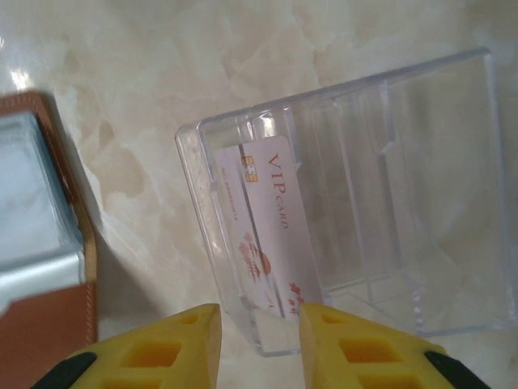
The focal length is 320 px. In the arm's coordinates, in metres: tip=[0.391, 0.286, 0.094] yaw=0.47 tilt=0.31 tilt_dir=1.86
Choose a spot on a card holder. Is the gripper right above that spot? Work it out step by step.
Card holder: pixel (47, 323)
Spot straight below the gripper: (251, 241)
Gap right in the image ≈ -0.098 m
Gap up in the image ≈ -0.032 m
Image right, in the arm's axes = (cos(yaw), sin(yaw)) = (cos(0.47), sin(0.47)) = (0.892, 0.453)
Image up, in the arm's axes = (-sin(yaw), cos(yaw)) = (-0.453, 0.892)
Move = gap right * image right + gap up * image up = -0.098 * (0.892, 0.453) + (-0.032) * (-0.453, 0.892) = (-0.073, -0.073) m
Goal = tip + move = (0.391, 0.286) + (-0.073, -0.073) = (0.318, 0.213) m
Distance to move = sqrt((-0.073)^2 + (-0.073)^2) = 0.103 m
Lined up (within 0.02 m)? 0.103 >= 0.02, so no
